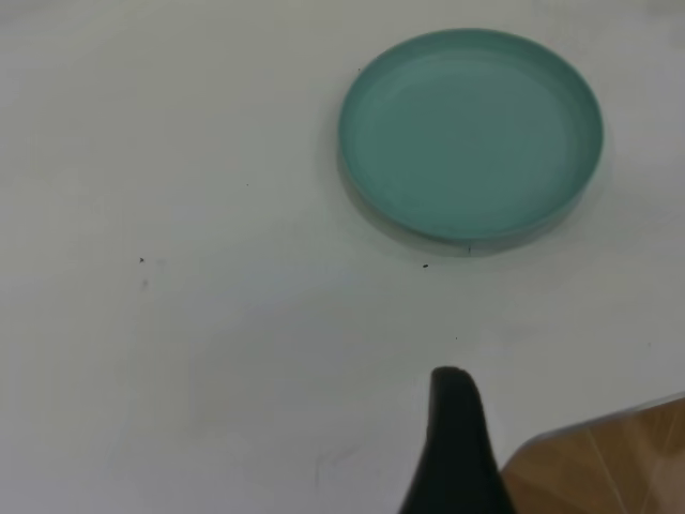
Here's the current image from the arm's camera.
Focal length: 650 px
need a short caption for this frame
Teal plate on a white surface
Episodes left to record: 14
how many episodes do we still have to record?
There are 14 episodes left to record.
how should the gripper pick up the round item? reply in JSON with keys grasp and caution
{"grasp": "pinch the raised rim with one finger inside and one outside", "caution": "lift slowly and keep it level"}
Which one's nearer, the point at x=380, y=443 or the plate at x=470, y=134?
the point at x=380, y=443
Can you tell how far the point at x=84, y=198 is from the camera? Report lengths in inches.
about 21 inches
I want to know how far the plate at x=470, y=134 is from the point at x=143, y=138. Report lengths in inches.
about 11 inches
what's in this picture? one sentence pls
A shallow round green-blue dish sits on a scuffed white surface, with a dark gripper finger at the bottom and part of a brown area in the lower right corner.
Estimate how far from the lens the point at x=306, y=384 is. Report lengths in inches.
about 18 inches
